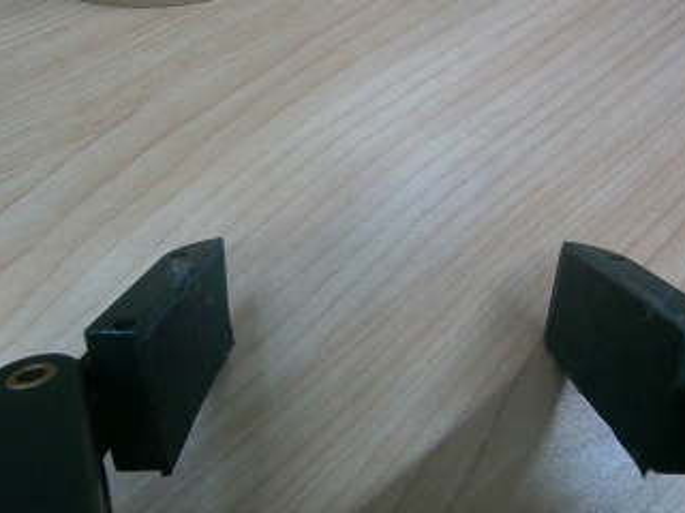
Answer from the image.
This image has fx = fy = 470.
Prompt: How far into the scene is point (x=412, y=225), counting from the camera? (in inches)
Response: 4.6 inches from the camera.

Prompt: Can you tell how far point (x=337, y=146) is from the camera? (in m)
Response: Around 0.127 metres.

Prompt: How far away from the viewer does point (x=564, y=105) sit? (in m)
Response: Roughly 0.133 metres.

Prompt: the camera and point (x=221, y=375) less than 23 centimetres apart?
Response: Yes

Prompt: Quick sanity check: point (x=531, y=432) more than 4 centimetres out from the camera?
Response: Yes

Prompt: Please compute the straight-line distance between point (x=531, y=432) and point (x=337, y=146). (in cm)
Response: They're about 8.4 centimetres apart.

